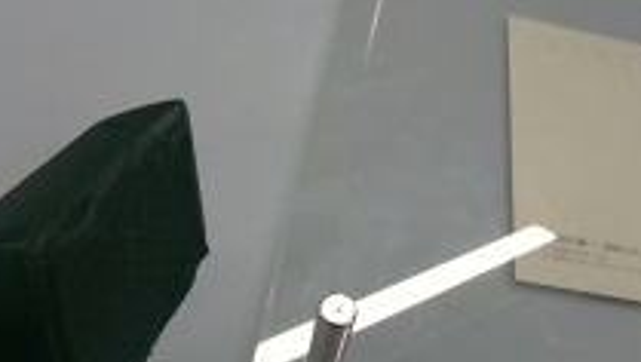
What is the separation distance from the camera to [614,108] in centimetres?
23.5

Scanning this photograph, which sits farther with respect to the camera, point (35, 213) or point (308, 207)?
point (308, 207)

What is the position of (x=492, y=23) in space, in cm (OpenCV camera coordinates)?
(7.1, -6.5, 26.5)

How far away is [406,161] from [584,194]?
0.193 feet

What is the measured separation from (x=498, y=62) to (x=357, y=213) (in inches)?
3.76

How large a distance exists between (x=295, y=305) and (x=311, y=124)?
0.217 feet

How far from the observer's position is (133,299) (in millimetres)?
80

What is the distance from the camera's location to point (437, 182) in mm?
205

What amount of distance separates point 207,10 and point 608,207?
15.8cm

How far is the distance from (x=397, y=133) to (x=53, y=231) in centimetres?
16.0

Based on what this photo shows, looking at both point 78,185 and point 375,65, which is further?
point 375,65

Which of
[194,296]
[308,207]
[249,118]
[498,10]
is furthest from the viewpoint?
[498,10]

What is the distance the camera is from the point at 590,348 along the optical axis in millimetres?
170

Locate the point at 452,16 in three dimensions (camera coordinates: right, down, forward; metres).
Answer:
(0.054, -0.067, 0.264)

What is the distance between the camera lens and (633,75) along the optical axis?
0.250m

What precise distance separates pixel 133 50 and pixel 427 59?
4.02 inches

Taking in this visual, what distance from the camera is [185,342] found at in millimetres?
165

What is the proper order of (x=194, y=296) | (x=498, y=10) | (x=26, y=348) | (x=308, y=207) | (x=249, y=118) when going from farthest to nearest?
(x=498, y=10), (x=249, y=118), (x=308, y=207), (x=194, y=296), (x=26, y=348)

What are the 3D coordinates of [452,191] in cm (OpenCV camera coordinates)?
(4.1, 0.3, 20.3)

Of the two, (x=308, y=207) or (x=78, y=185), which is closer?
(x=78, y=185)

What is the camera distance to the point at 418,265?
0.183 meters

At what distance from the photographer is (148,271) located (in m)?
0.084

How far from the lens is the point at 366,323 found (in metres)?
0.171
